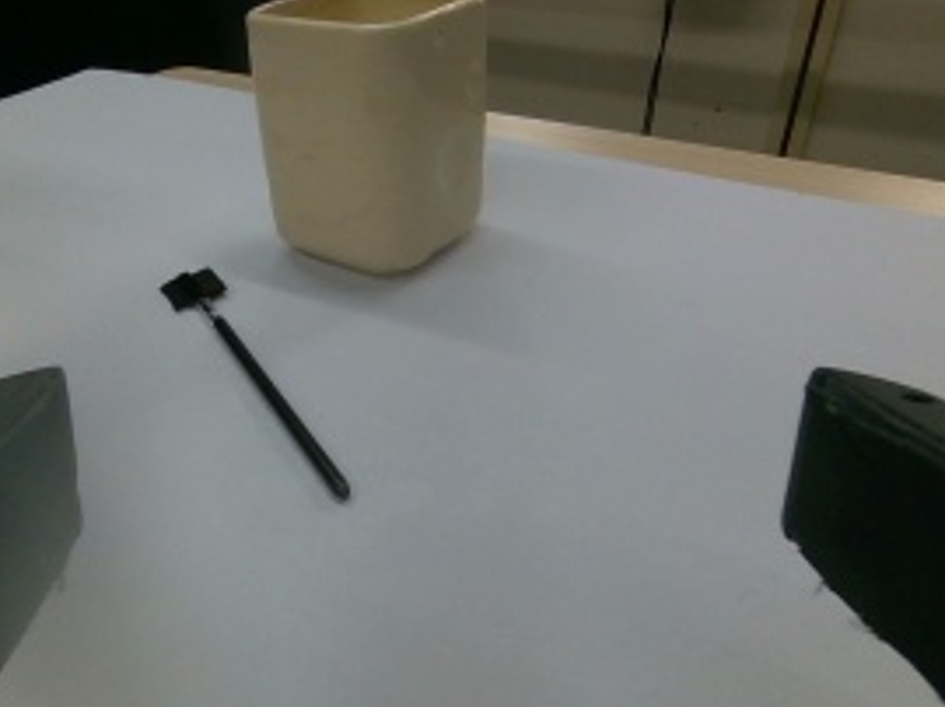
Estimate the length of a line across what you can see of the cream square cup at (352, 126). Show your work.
Physical size ≈ 9.8 cm
Edge pixels: (260, 126), (484, 126)
Size in pixels = 484 - 260 = 224 px
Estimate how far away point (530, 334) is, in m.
0.301
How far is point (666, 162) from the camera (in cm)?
48.3
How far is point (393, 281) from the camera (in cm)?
34.2
